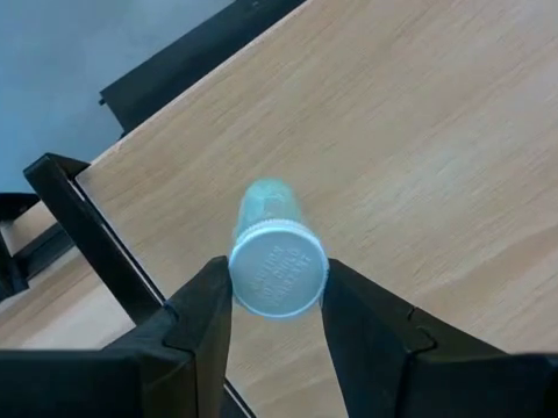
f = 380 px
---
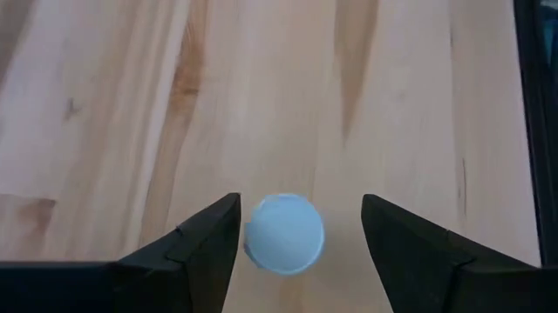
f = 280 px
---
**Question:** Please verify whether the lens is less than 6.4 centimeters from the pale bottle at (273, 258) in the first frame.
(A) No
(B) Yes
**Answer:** (A) No

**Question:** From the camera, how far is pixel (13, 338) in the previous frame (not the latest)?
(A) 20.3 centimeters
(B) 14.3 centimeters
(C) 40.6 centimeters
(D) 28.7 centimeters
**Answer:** (D) 28.7 centimeters

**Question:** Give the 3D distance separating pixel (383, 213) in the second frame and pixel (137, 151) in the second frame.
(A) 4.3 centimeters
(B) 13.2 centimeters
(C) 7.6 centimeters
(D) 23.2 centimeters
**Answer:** (B) 13.2 centimeters

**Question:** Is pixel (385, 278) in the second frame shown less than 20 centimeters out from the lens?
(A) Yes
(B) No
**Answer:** (A) Yes

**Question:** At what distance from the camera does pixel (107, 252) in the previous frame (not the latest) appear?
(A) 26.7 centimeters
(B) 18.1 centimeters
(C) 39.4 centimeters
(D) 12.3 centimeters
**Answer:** (D) 12.3 centimeters

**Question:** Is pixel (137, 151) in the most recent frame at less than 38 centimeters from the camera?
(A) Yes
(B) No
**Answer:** (A) Yes

